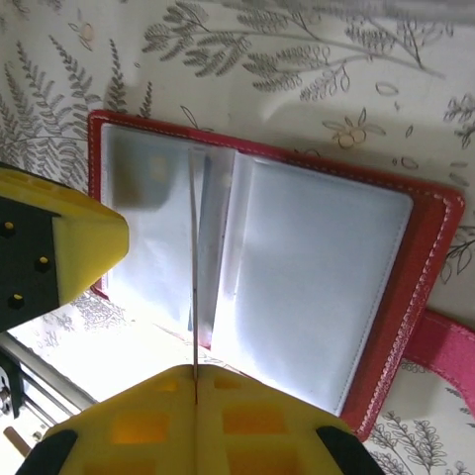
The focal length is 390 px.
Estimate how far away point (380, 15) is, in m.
0.11
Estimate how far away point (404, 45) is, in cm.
11.0
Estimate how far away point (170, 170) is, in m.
0.16
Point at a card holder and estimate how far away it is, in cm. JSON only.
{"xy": [321, 252], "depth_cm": 13.5}
